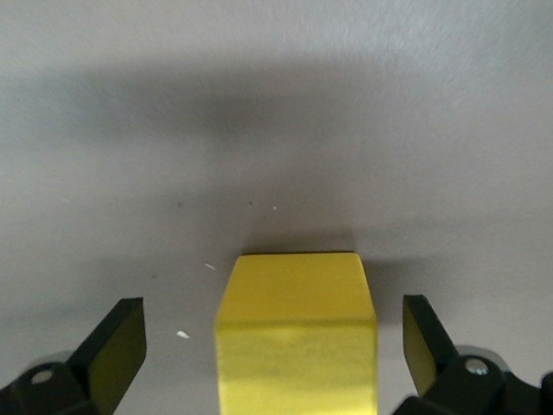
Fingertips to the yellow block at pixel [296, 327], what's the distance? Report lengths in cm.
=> 3.1cm.
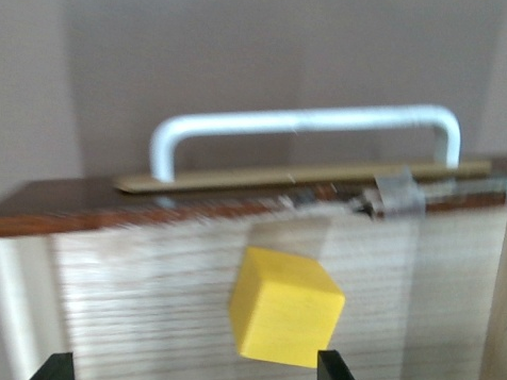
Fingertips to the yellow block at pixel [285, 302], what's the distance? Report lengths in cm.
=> 7.0cm.
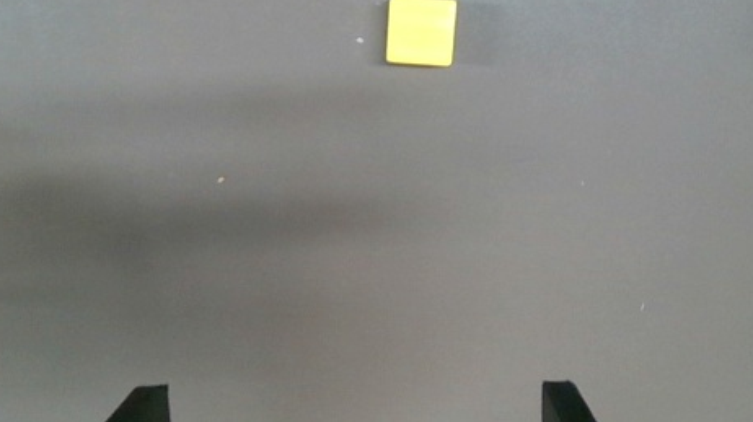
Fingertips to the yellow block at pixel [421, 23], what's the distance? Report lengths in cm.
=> 35.2cm.
